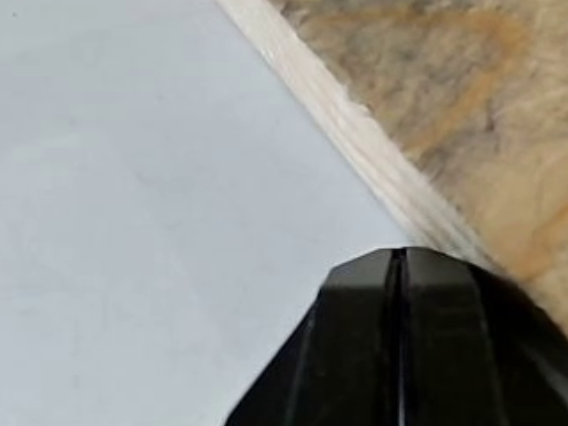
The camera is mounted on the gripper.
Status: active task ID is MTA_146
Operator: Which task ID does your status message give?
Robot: MTA_146
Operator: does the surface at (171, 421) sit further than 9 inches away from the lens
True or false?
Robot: false
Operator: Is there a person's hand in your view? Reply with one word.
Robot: No
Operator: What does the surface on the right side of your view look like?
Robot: Mottled tan and brown
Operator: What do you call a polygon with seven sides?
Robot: A heptagon
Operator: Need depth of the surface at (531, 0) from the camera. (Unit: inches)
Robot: Roughly 3.7 inches from the viewpoint.
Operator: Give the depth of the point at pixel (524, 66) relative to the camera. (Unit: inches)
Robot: 3.4 inches from the camera.
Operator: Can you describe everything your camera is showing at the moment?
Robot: A smooth, pale grey-white surface fills the left side of the view, ending in a rough, light-coloured edge that runs diagonally. Beyond it on the right is a mottled tan and brown surface that looks like pressed wood or stone. The dark tips of my gripper are at the bottom, over the pale surface and its edge.
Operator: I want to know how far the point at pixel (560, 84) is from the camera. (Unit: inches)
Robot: Roughly 3.3 inches.
